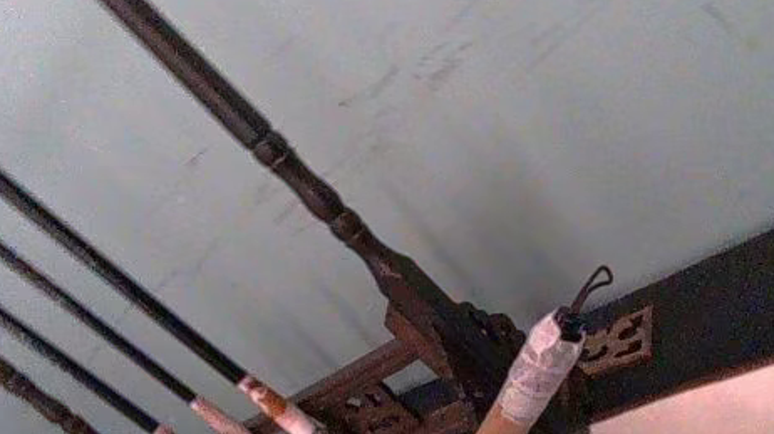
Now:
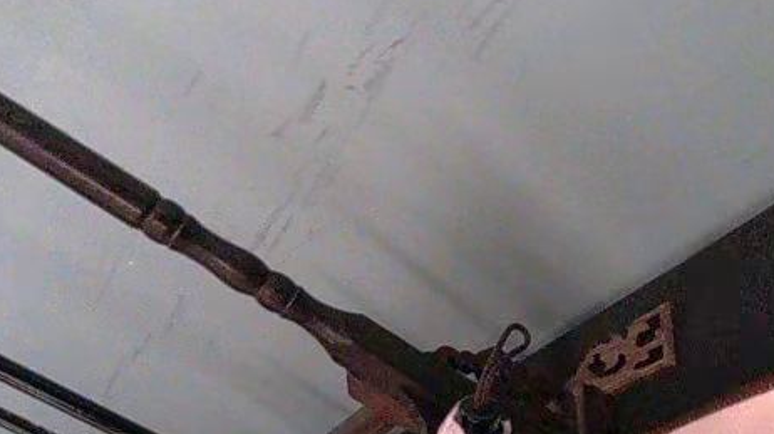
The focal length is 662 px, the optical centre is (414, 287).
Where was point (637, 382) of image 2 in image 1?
[615, 368]
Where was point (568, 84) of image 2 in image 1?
[601, 106]
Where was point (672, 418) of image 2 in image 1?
[642, 396]
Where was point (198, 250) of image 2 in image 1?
[293, 178]
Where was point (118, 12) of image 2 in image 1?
out of view
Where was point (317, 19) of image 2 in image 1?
[404, 13]
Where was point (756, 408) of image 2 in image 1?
[714, 392]
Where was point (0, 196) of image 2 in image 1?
[76, 118]
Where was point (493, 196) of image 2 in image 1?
[518, 192]
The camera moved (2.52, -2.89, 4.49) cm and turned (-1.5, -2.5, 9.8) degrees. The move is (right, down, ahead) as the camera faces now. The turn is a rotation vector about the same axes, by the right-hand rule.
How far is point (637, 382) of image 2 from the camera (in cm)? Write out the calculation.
In image 1: (615, 368)
Lens distortion: small
Without the rotation = (615, 368) rotated by (1.5, 2.5, -9.8) degrees = (656, 313)
Disparity in y = 313 - 382 = -69 px
Pixels from centre = 313 - 287 = 26 px
Depth = (focal length * move down - pixels from centre * move ahead) / disparity = (662 * (-2.89) - 26 * 4.49) / (-69) = (-1913.18 - 116.74) / (-69) = -2029.92 / (-69) = 29.4 cm
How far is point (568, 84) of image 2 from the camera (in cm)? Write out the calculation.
In image 1: (601, 106)
Lens distortion: small
Without the rotation = (601, 106) rotated by (1.5, 2.5, -9.8) degrees = (598, 53)
Disparity in y = 53 - 84 = -31 px
Pixels from centre = 53 - 287 = -234 px
Depth = (focal length * move down - pixels from centre * move ahead) / disparity = (662 * (-2.89) - (-234) * 4.49) / (-31) = (-1913.18 - (-1050.66)) / (-31) = -862.52 / (-31) = 27.8 cm
